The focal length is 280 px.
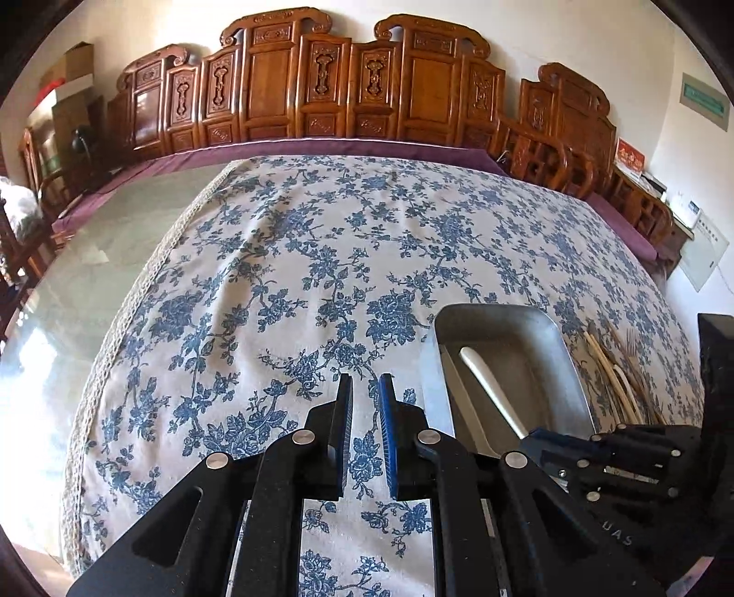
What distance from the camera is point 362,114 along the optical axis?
0.99m

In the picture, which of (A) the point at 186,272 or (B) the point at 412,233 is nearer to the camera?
(A) the point at 186,272

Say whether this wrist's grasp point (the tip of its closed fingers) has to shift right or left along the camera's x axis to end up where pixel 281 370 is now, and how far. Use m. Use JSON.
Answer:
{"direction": "left", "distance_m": 0.071}

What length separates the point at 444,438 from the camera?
3.06 inches

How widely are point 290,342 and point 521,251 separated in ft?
1.14

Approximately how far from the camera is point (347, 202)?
414 millimetres

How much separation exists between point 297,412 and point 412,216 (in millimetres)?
318

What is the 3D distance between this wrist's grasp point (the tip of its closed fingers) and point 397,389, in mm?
102

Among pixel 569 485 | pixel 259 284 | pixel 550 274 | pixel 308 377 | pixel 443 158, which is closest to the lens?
pixel 569 485

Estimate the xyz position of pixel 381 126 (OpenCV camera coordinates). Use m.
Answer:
(0.063, -0.800, 1.030)

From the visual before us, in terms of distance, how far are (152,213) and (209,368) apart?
394 millimetres

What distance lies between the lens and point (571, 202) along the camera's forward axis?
1.899 feet

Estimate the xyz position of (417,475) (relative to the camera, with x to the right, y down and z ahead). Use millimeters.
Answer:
(14, 45, 68)

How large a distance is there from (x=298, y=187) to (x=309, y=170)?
0.08 metres

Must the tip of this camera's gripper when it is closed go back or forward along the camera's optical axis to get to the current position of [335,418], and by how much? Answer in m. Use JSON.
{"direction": "back", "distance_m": 0.040}

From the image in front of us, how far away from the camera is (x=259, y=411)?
0.655ft

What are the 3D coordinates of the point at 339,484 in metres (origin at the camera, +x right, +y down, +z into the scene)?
(-0.007, 0.047, 0.067)

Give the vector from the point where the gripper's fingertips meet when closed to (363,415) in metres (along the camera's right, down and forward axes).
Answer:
(-0.003, 0.045, 0.077)

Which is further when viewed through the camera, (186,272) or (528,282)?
(528,282)

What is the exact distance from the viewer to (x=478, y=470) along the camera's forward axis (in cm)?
6.7

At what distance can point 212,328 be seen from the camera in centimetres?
24.3

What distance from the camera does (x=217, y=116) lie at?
936 millimetres

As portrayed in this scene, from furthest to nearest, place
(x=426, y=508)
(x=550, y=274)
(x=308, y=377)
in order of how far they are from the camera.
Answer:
(x=550, y=274), (x=308, y=377), (x=426, y=508)

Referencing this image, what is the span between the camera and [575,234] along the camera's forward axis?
453mm

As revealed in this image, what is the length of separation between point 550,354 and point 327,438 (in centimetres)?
22.3

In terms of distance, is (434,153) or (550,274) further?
(434,153)

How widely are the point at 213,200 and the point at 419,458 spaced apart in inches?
19.45
